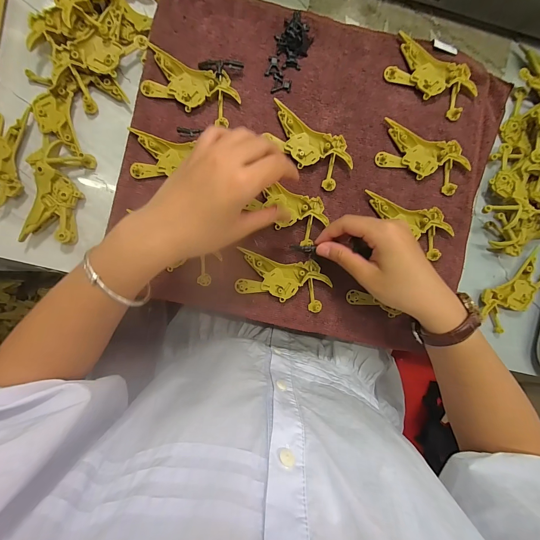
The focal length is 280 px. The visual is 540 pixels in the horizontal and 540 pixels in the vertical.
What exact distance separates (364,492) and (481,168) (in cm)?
34.6

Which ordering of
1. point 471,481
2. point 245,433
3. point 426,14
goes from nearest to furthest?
point 245,433 < point 471,481 < point 426,14

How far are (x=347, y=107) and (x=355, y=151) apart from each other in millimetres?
49

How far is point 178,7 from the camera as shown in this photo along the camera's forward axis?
0.954 feet

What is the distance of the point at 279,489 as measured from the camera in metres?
0.174

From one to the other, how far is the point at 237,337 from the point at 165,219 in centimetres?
20.5

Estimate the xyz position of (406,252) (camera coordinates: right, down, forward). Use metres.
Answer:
(0.111, -0.014, 0.226)

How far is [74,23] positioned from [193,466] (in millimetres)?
397

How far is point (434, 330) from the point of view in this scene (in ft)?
0.758

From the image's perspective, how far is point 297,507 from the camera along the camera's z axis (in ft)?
0.553

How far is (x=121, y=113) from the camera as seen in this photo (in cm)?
29.9

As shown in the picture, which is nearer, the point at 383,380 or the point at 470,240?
the point at 470,240

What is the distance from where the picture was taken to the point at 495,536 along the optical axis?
0.195 meters

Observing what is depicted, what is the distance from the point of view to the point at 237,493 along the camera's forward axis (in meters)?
0.165

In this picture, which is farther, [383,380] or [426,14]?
[383,380]

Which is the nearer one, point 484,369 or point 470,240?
point 484,369

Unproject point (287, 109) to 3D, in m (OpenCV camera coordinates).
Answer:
(0.018, -0.171, 0.296)

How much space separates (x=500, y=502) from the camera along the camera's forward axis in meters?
0.206

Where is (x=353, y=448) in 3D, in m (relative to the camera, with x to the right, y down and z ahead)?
(0.062, 0.133, 0.207)

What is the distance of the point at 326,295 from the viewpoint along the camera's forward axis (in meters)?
0.309

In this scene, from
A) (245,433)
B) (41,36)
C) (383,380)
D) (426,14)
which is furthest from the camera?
(383,380)

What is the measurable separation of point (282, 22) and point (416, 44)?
0.479 feet

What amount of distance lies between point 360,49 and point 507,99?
184 mm
